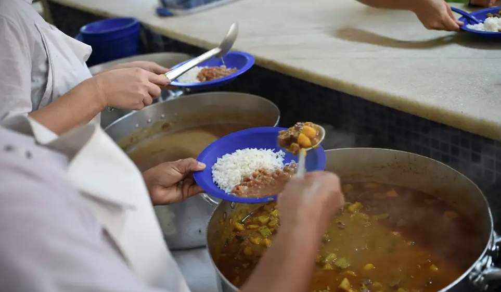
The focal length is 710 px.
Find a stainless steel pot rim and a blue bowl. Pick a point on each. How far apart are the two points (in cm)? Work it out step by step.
Stainless steel pot rim: at (196, 96), depth ≈ 159.2 cm
Blue bowl: at (250, 142), depth ≈ 137.1 cm
Offset across the image ≈ 16.2 cm
Depth offset = 159.2 − 137.1 = 22.1 cm
Straight-line distance = √(offset across the image² + depth offset²) = √(16.2² + 22.1²) = 27.4 cm
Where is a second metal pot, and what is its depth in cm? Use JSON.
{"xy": [183, 117], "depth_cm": 163.1}
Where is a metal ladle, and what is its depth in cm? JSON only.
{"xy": [207, 54], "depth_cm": 156.5}
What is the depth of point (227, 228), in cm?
127.7
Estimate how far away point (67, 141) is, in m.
0.970
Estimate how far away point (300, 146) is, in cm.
121.0
